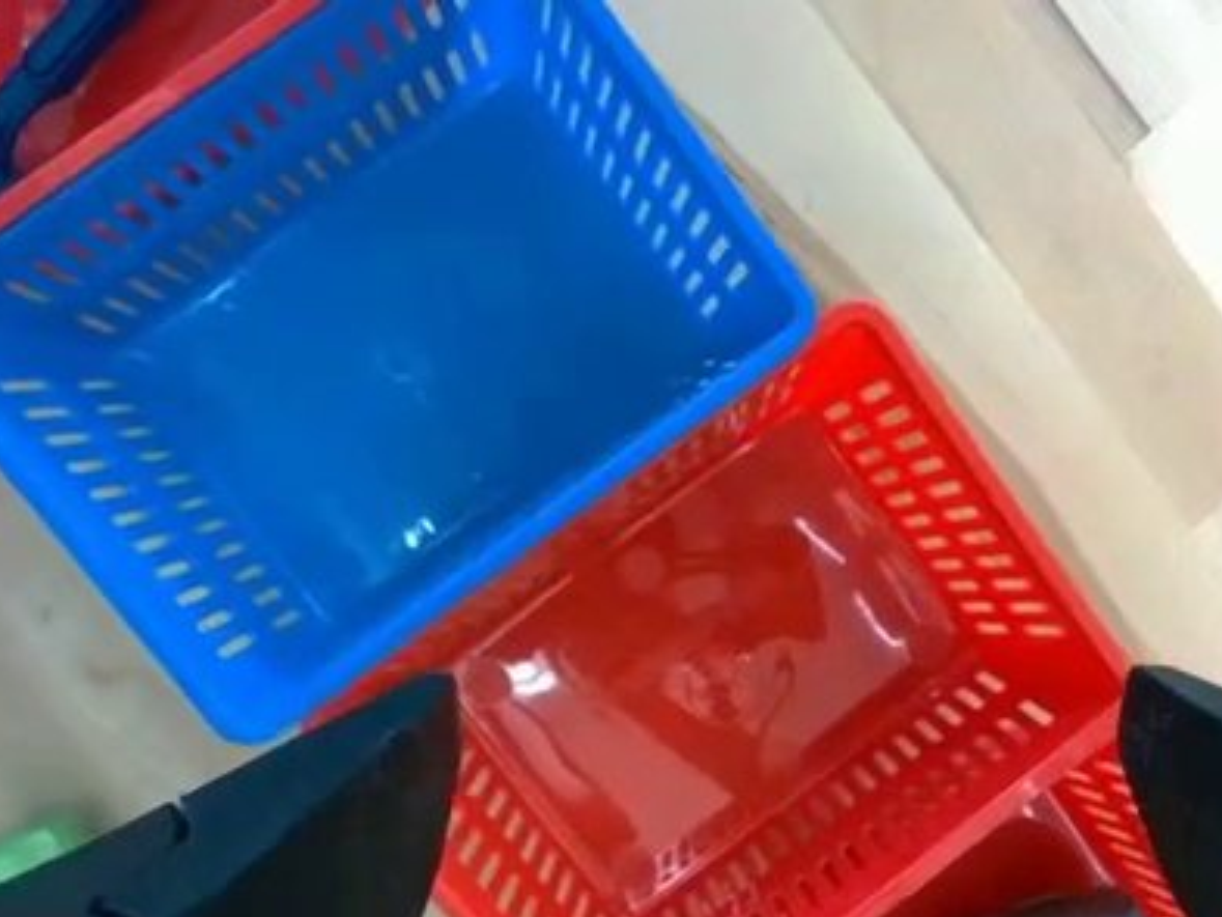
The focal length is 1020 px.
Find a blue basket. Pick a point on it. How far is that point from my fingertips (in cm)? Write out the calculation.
Where the fingertips would meet: at (818, 730), depth ~ 10.9 cm
Blue basket: at (334, 340), depth ~ 25.8 cm
Forward = object depth - fingertip depth = 25.8 - 10.9 = 14.9 cm
Right of the fingertips ~ -10.9 cm
Down from the fingertips ~ -7.4 cm
Total distance = sqrt(forward**2 + right**2 + down**2) = sqrt(14.9**2 + (-10.9)**2 + (-7.4)**2) = 19.9 cm
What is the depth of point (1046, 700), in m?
0.247
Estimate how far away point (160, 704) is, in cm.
26.1
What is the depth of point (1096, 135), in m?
0.281
